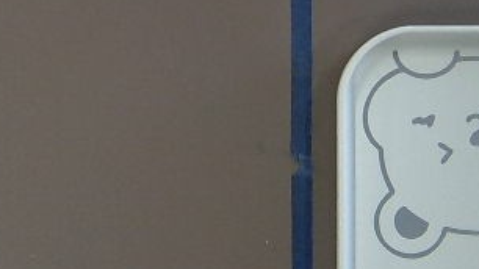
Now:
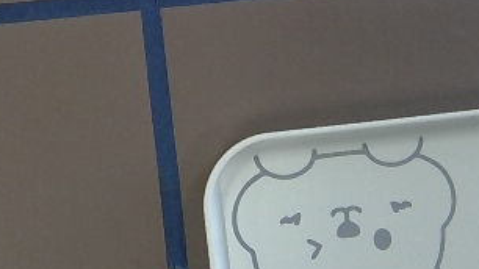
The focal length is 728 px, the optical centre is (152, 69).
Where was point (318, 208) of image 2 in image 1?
[454, 112]
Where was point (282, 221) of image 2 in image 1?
[415, 121]
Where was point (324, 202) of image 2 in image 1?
[461, 107]
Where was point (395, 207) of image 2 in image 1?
out of view
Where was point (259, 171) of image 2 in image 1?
[396, 66]
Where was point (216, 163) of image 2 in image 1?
[354, 53]
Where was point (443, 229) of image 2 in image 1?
out of view
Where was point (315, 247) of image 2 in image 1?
[445, 152]
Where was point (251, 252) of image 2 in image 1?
[379, 149]
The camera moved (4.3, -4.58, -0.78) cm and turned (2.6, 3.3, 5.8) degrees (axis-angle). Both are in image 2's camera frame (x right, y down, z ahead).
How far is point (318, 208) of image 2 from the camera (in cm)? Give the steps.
In image 1: (454, 112)
Lens distortion: small
With the camera's turn undone = (454, 112) rotated by (-2.6, -3.3, -5.8) degrees = (411, 116)
Disparity in x = 411 - 318 = 93 px
Pixels from centre = 411 - 152 = 259 px
Depth = (focal length * move right - pixels from centre * move ahead) / disparity = (728 * 4.3 - 259 * (-0.78)) / 93 = (3130.4 - (-202.02)) / 93 = 3332.42 / 93 = 35.8 cm
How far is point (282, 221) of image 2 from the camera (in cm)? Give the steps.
In image 1: (415, 121)
Lens distortion: small
With the camera's turn undone = (415, 121) rotated by (-2.6, -3.3, -5.8) degrees = (375, 129)
Disparity in x = 375 - 282 = 93 px
Pixels from centre = 375 - 152 = 223 px
Depth = (focal length * move right - pixels from centre * move ahead) / disparity = (728 * 4.3 - 223 * (-0.78)) / 93 = (3130.4 - (-173.94)) / 93 = 3304.34 / 93 = 35.5 cm
